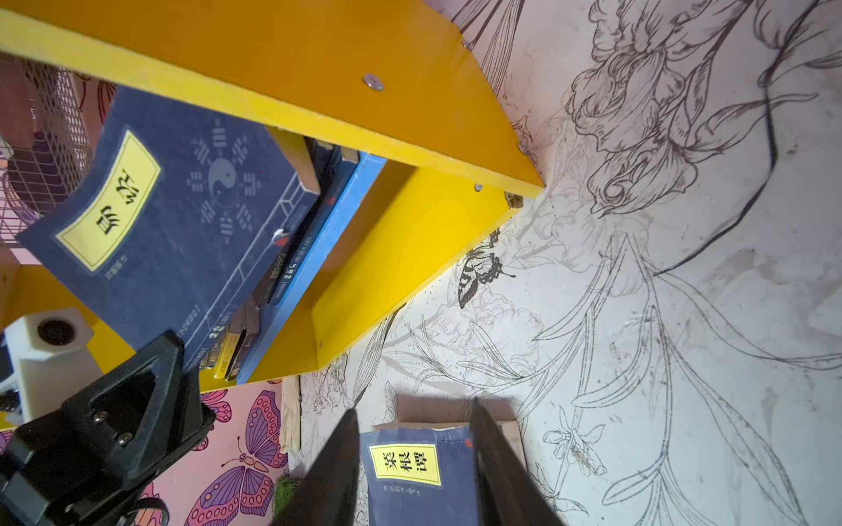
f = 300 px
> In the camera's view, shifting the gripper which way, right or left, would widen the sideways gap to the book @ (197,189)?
right
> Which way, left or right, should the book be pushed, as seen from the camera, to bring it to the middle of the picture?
right
